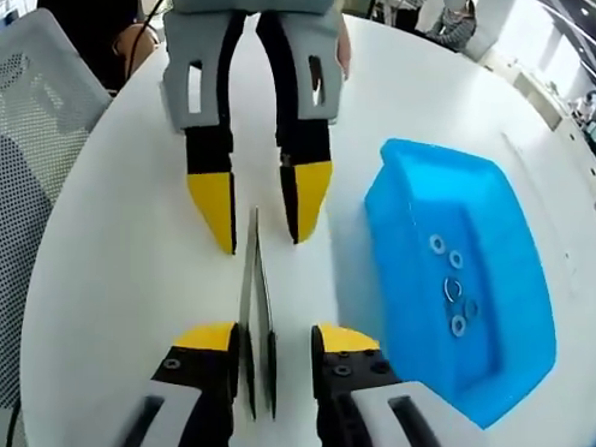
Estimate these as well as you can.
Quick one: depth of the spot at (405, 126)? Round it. 25 cm
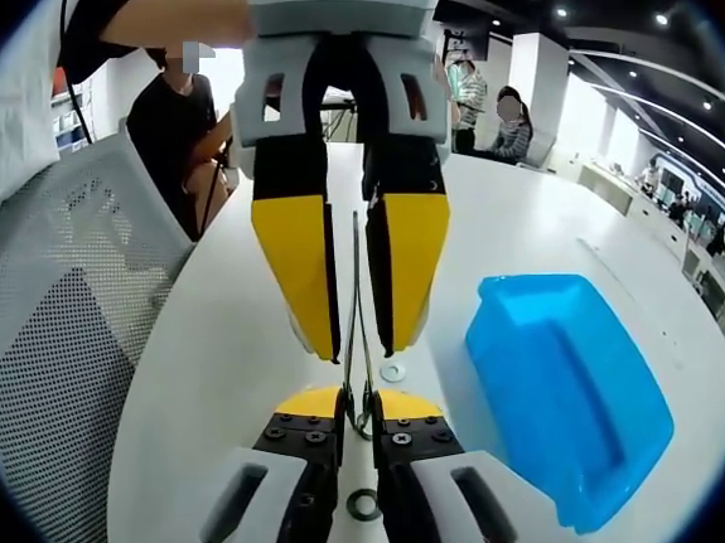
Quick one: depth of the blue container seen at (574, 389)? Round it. 14 cm
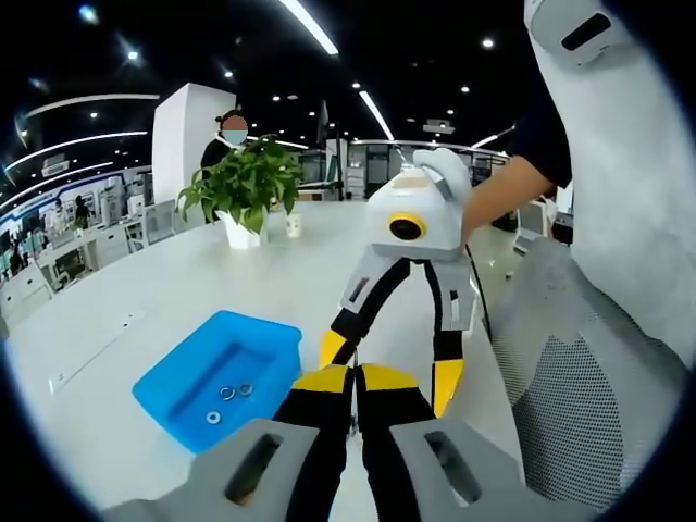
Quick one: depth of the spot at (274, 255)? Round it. 61 cm
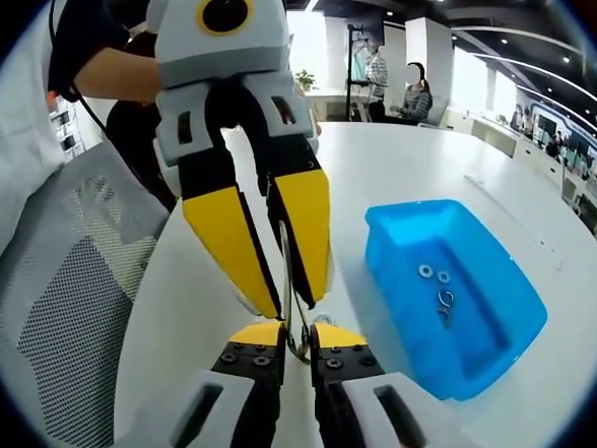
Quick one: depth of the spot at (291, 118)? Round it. 10 cm
